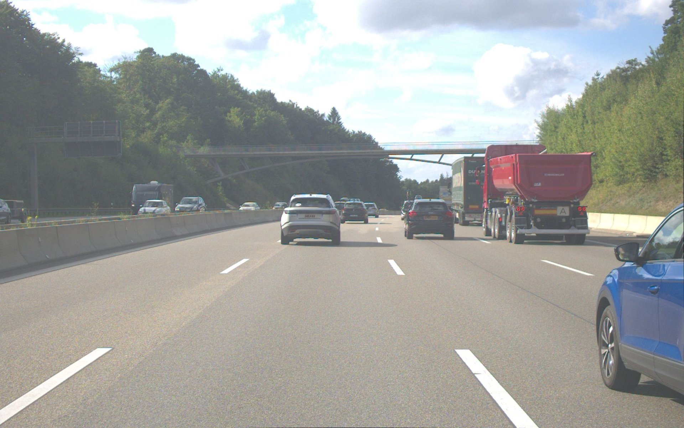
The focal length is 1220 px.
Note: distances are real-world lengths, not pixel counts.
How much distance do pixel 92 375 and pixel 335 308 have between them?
6.74 metres

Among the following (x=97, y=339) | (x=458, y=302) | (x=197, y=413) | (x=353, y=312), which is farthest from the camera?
(x=458, y=302)

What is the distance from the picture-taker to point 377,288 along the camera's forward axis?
66.6ft

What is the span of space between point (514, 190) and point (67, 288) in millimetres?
30897

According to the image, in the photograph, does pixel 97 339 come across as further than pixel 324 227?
No

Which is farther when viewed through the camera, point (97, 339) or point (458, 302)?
point (458, 302)

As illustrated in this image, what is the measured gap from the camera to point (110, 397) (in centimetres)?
937

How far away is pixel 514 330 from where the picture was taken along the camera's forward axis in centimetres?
1410

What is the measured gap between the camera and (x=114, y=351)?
1193 cm

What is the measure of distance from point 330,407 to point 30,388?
2.50 meters

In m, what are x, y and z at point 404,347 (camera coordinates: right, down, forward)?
(0.67, 1.40, 12.55)

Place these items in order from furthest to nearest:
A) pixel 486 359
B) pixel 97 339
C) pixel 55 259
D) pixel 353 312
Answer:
pixel 55 259 > pixel 353 312 > pixel 97 339 > pixel 486 359

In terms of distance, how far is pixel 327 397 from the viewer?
9304 millimetres

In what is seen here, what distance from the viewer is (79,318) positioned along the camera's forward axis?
49.6 ft

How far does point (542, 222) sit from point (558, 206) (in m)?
0.75

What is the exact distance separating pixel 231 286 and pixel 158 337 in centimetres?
724

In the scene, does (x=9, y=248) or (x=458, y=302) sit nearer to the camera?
(x=458, y=302)

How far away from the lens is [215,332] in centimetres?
1375

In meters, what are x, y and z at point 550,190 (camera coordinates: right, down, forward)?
(6.69, -0.62, 38.75)

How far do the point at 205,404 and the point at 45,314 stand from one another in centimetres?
715

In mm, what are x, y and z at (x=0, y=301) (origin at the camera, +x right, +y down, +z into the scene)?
(-4862, 1302, 17475)

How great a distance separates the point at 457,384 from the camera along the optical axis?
10.1 metres

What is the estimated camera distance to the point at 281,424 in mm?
8201
